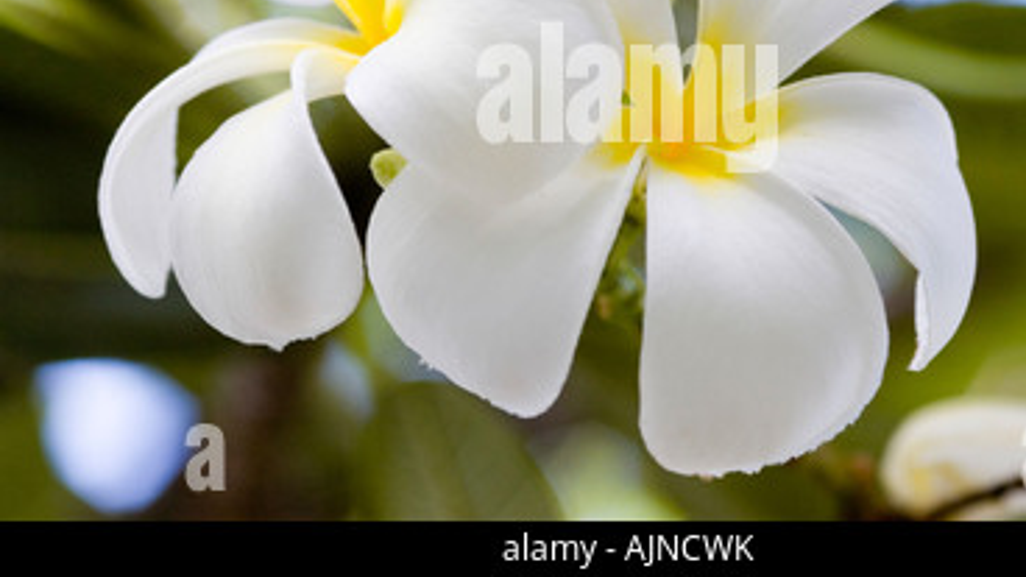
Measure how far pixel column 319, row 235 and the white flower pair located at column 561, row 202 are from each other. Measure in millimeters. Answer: approx 30 millimeters
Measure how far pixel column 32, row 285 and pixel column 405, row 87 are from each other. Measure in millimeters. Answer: approx 267 millimeters
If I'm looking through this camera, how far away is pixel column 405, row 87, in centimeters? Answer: Estimated at 27.3 centimeters.
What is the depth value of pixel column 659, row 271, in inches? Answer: That's 10.8 inches.
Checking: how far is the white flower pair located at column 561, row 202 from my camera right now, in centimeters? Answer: About 28.1 centimeters.
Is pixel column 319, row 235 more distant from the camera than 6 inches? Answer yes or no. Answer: yes
